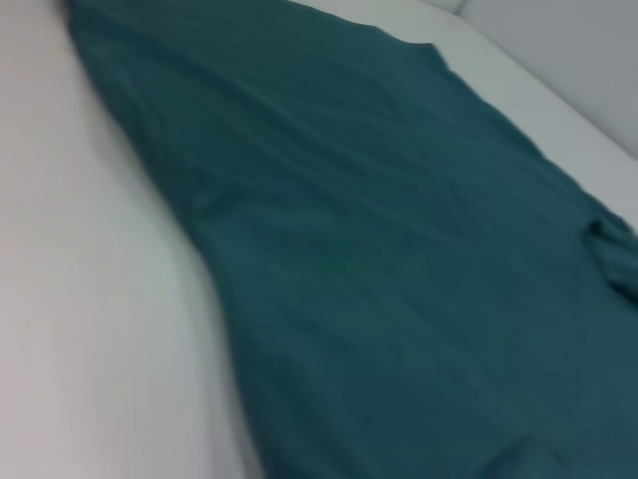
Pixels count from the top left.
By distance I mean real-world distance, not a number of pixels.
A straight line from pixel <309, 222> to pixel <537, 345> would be one hundred fifty-five millimetres long.
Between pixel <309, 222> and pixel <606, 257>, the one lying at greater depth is pixel <606, 257>.
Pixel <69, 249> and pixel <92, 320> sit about thirty-nine millimetres from each other.
